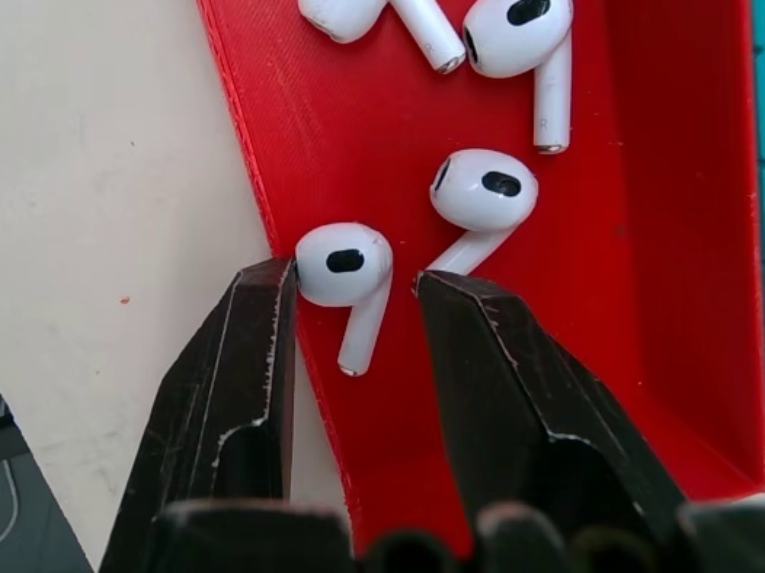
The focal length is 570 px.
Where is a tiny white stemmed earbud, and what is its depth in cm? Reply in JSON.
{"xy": [345, 256], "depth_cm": 9.9}
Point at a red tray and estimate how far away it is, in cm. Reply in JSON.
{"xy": [633, 259], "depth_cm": 11.3}
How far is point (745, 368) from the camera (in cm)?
9.2
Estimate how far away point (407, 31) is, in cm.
10.1
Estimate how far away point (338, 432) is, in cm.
12.1
